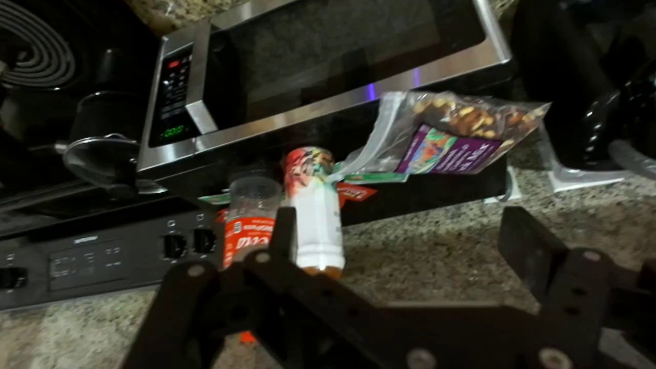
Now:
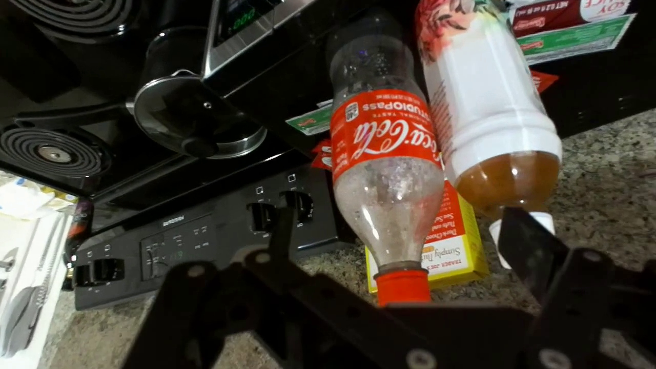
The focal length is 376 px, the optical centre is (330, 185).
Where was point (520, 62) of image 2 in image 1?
[332, 209]
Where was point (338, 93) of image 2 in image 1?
[232, 209]
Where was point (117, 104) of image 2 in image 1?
[47, 145]
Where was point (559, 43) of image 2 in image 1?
[372, 178]
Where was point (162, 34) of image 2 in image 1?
[96, 93]
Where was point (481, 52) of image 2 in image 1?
[311, 203]
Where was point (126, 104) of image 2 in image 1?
[55, 145]
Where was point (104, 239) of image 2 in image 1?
[5, 248]
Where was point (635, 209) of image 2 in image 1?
[429, 266]
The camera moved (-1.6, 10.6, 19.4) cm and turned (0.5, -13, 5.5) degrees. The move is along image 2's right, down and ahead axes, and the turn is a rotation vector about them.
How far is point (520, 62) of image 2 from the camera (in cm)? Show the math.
Match in image 1: (332, 209)
Lens distortion: small
With the camera's turn undone = (332, 209) rotated by (-0.5, 13, -5.5) degrees = (421, 209)
Shift in y = 209 - 62 = 147 px
Pixels from centre = 209 - 185 = 24 px
Depth = (focal length * move down - pixels from centre * move ahead) / shift = (376 * 10.6 - 24 * 19.4) / 147 = (3985.6 - 465.6) / 147 = 3520 / 147 = 23.9 cm
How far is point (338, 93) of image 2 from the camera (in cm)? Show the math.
Match in image 1: (232, 209)
Lens distortion: small
With the camera's turn undone = (232, 209) rotated by (-0.5, 13, -5.5) degrees = (322, 216)
Shift in y = 216 - 93 = 123 px
Pixels from centre = 216 - 185 = 31 px
Depth = (focal length * move down - pixels from centre * move ahead) / shift = (376 * 10.6 - 31 * 19.4) / 123 = (3985.6 - 601.4) / 123 = 3384.2 / 123 = 27.5 cm
